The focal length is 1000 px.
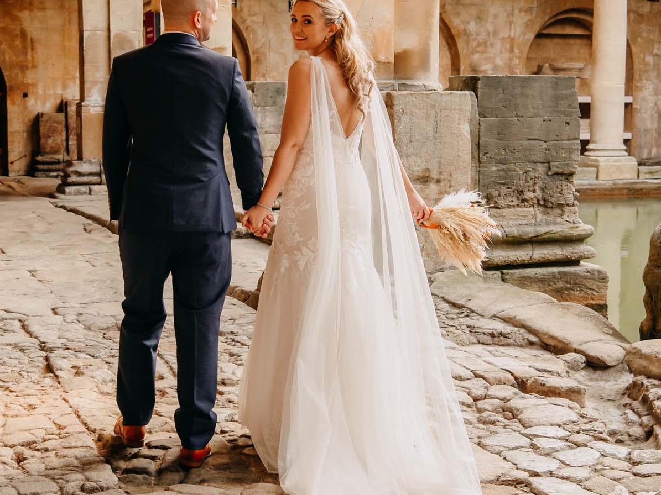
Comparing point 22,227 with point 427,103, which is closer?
point 427,103

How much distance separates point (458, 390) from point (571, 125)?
353 cm

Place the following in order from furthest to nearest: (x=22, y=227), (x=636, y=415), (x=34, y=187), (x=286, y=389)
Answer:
1. (x=34, y=187)
2. (x=22, y=227)
3. (x=636, y=415)
4. (x=286, y=389)

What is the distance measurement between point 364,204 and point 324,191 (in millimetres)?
167

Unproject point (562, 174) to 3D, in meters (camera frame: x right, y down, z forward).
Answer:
(1.71, -0.54, 7.37)

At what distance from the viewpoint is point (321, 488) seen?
2.95 m

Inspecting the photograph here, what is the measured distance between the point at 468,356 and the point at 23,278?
341cm

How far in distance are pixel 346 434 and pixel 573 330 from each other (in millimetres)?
2495

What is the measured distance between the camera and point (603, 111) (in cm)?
1761

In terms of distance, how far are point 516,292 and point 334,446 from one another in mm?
3222

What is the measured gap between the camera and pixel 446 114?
6.41m

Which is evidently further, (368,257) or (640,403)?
(640,403)

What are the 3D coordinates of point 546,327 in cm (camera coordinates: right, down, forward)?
(115, 42, 534)

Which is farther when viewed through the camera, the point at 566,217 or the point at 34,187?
the point at 34,187

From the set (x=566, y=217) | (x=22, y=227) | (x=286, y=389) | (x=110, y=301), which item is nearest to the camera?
(x=286, y=389)

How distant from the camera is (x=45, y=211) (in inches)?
437

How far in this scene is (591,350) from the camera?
5.01 metres

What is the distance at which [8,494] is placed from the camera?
3056 mm

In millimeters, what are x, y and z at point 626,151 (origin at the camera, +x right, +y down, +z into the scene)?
(6147, -2005, 20733)

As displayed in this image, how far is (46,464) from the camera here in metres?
3.34

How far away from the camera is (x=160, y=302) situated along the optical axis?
131 inches

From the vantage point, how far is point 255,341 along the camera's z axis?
3.50m

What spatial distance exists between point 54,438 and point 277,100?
731 centimetres
